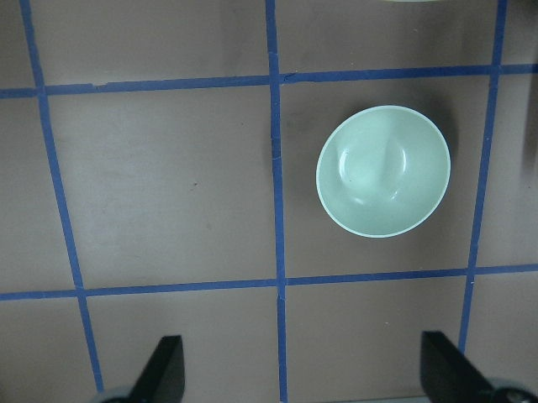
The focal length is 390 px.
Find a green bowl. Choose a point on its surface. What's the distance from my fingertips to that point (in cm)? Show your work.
Where the fingertips would meet: at (299, 342), depth ~ 16.0 cm
Green bowl: at (383, 170), depth ~ 43.6 cm
Forward = object depth - fingertip depth = 43.6 - 16.0 = 27.6 cm
Right of the fingertips ~ 11.4 cm
Down from the fingertips ~ -9.3 cm
Distance = sqrt(forward**2 + right**2 + down**2) = sqrt(27.6**2 + 11.4**2 + (-9.3)**2) = 31.3 cm
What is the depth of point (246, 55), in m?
0.404
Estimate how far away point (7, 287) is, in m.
0.474
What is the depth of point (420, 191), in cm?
41.6
